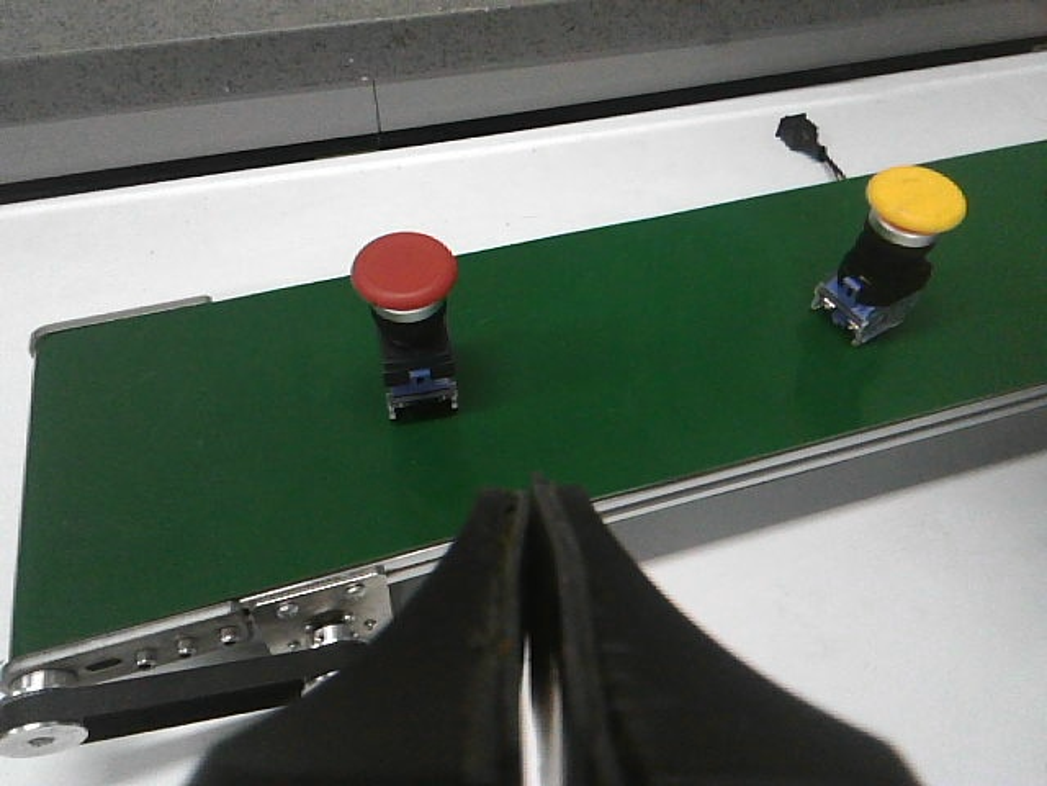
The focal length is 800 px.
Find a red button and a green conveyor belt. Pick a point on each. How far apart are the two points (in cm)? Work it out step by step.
Red button: at (404, 271), depth ≈ 27.7 cm
Green conveyor belt: at (220, 457), depth ≈ 32.3 cm
Gap across the image ≈ 10.7 cm
Depth gap = 32.3 − 27.7 = 4.6 cm
Straight-line distance = √(gap across the image² + depth gap²) = √(10.7² + 4.6²) = 11.6 cm
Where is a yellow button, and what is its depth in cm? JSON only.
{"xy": [918, 200], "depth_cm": 31.2}
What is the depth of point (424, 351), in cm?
30.2
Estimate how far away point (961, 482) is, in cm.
40.1
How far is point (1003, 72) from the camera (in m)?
0.64
